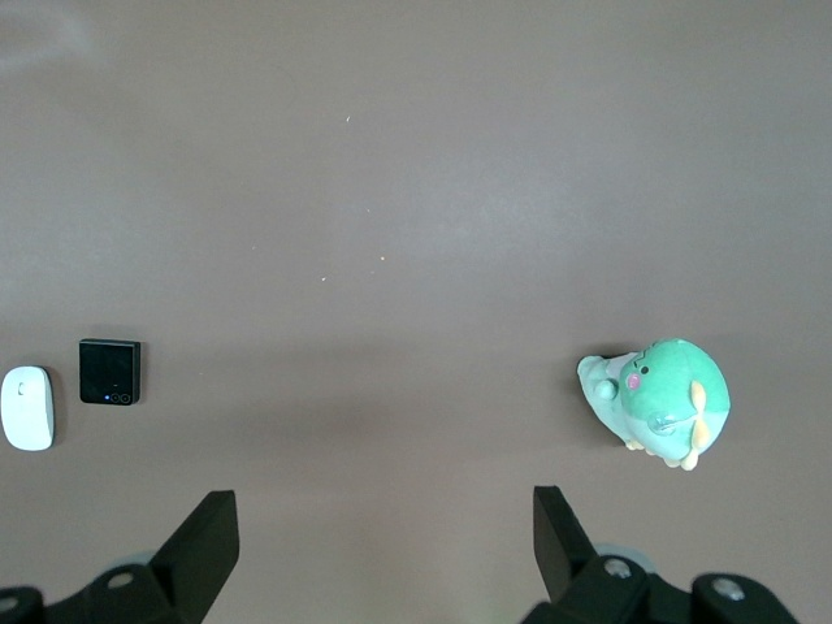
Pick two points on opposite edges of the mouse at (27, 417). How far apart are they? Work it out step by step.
Actual size ≈ 11.3 cm
Endpoints: (27, 365), (27, 450)
Apparent size = 450 − 365 = 85 px
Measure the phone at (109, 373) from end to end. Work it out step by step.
Actual size ≈ 8.6 cm
Endpoints: (109, 339), (109, 404)
Apparent size = 404 − 339 = 65 px
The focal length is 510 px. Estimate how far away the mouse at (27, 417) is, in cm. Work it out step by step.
Depth = focal length × actual size / apparent size = 510 × 11.3 / 85 = 67.8 cm
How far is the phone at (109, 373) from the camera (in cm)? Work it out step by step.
Depth = focal length × actual size / apparent size = 510 × 8.6 / 65 = 67.5 cm
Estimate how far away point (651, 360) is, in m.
0.51
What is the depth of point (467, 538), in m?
0.69
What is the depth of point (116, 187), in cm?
63.9
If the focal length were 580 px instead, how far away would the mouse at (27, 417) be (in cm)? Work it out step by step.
Depth = focal length × actual size / apparent size = 580 × 11.3 / 85 = 77.1 cm
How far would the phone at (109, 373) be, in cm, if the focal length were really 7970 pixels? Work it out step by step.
Depth = focal length × actual size / apparent size = 7970 × 8.6 / 65 = 1054.5 cm
